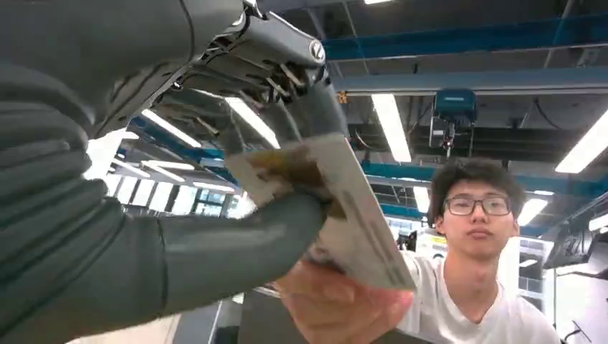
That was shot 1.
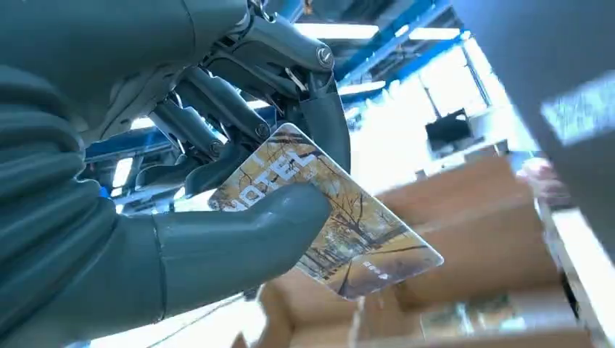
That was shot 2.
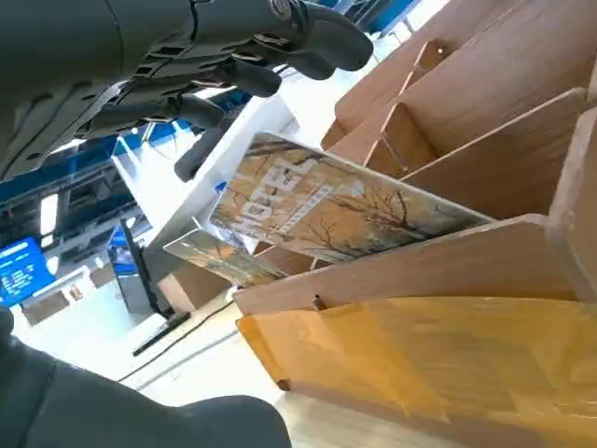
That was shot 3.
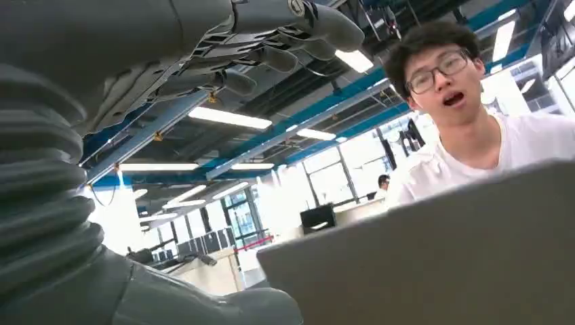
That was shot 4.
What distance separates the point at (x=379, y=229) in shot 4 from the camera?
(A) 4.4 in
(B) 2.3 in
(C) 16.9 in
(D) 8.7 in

D

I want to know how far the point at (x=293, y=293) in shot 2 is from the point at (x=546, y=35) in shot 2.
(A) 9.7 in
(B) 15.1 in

A

